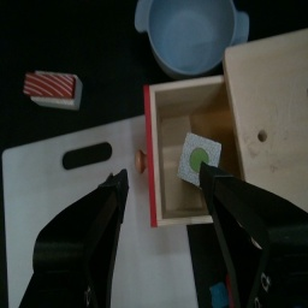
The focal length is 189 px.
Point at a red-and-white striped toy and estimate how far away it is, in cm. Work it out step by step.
Position in the image: (53, 87)
Endpoints: (23, 86), (80, 93)
Apparent size = sqrt((80 - 23)^2 + (93 - 86)^2) = 57 px
Physical size ≈ 9.4 cm
Depth = focal length * physical size / apparent size = 189 * 9.4 / 57 = 31.2 cm
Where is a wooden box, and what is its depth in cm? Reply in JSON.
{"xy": [271, 96], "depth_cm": 19.1}
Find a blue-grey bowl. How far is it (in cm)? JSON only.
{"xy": [193, 30], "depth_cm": 32.9}
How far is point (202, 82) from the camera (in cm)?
21.3
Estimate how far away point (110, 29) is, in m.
0.34
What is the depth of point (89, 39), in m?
0.34
